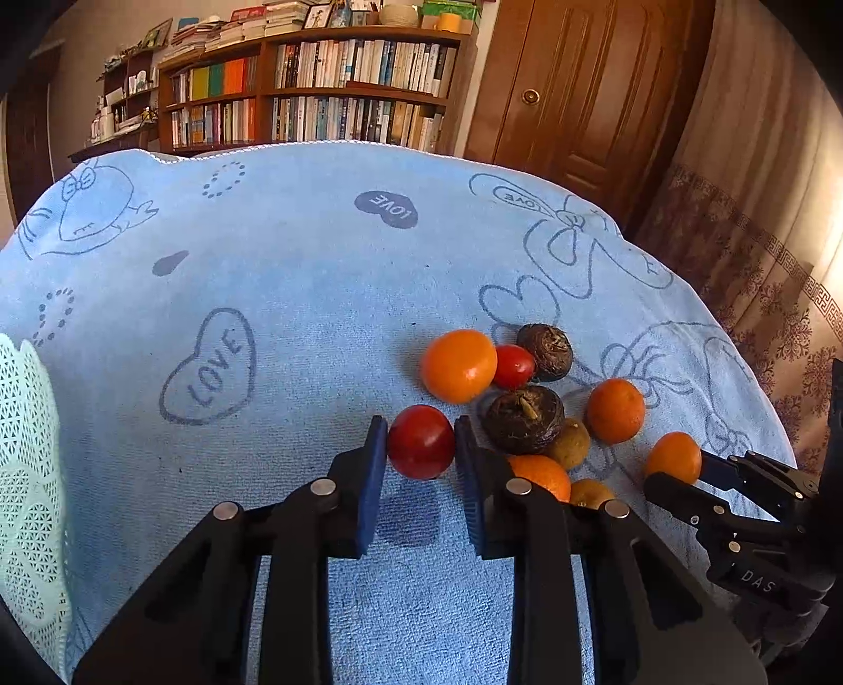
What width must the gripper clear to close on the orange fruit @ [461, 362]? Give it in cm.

about 3.9cm

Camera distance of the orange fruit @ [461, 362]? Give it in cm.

about 15.8cm

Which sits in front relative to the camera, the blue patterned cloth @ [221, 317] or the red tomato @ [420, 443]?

the red tomato

